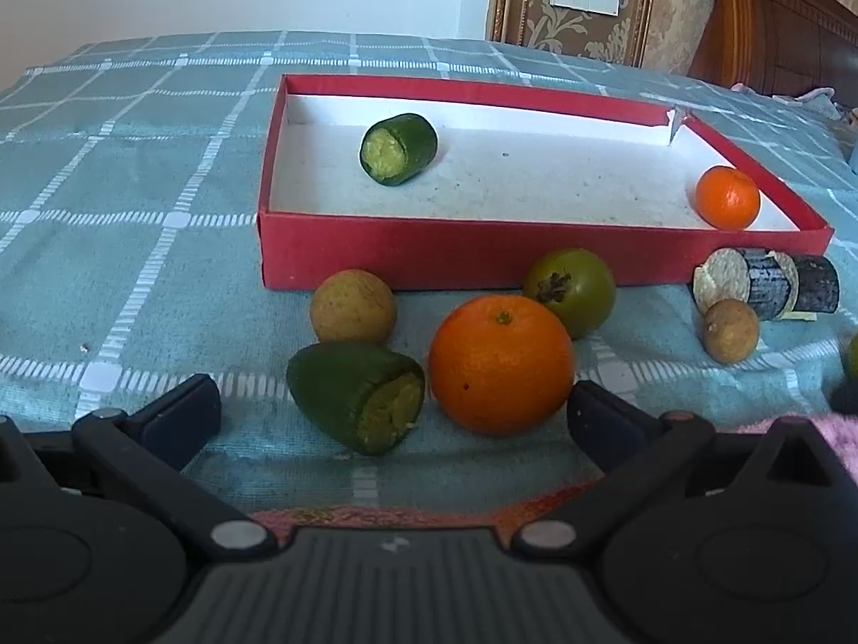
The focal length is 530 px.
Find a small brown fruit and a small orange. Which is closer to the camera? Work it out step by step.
Small brown fruit: at (728, 322), depth ≈ 17.4 cm
Small orange: at (500, 358), depth ≈ 13.6 cm
Compare the depths: 13.6 < 17.4
Answer: small orange
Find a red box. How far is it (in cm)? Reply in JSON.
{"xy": [532, 172], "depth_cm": 30.5}
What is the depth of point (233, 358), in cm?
16.7
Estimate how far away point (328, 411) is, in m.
0.131
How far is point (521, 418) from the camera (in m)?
0.136
